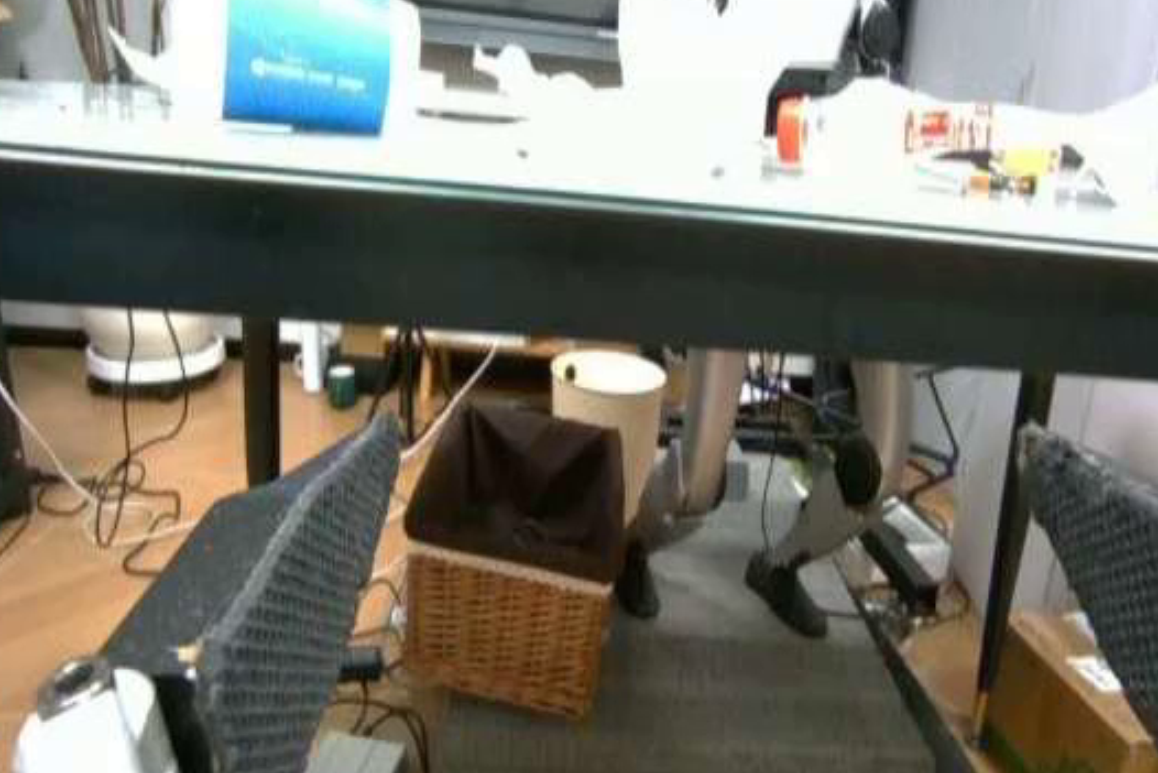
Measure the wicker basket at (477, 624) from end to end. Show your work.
Physical size ≈ 29.3 cm
Endpoints: (407, 608), (599, 654)
Size in pixels = sqrt((599 - 407)^2 + (654 - 608)^2) = 197 px
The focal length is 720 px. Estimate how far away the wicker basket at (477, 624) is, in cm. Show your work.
Depth = focal length * physical size / size in pixels = 720 * 29.3 / 197 = 107.1 cm
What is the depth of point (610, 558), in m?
1.067
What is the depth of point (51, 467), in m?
1.846
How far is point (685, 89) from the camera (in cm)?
37.5
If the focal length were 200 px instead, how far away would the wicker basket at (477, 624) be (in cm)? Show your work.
Depth = focal length * physical size / size in pixels = 200 * 29.3 / 197 = 29.7 cm
